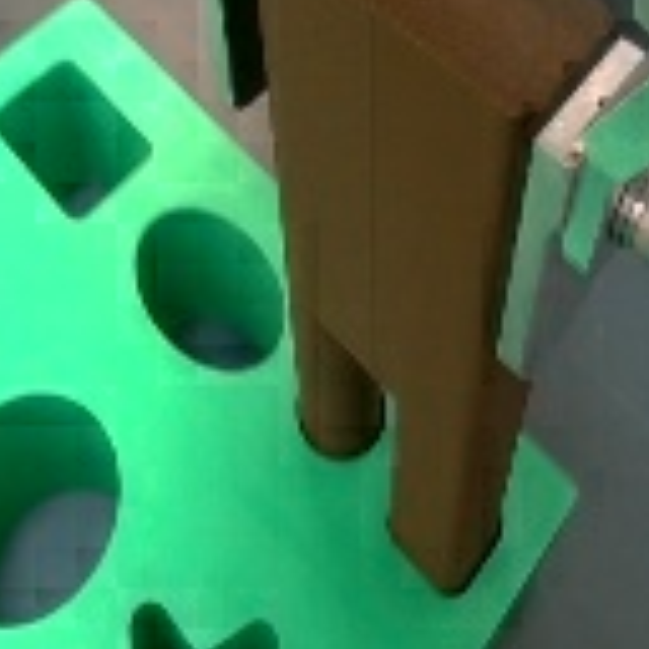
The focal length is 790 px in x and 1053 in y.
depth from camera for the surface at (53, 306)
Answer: about 10.0 inches
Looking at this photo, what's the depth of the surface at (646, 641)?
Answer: about 10.3 inches
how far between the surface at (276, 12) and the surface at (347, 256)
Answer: about 1.5 inches
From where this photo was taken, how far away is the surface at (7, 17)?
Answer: about 15.1 inches
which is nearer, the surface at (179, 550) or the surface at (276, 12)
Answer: the surface at (276, 12)
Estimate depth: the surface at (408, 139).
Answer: about 5.0 inches
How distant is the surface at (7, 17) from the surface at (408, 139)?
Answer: about 12.5 inches
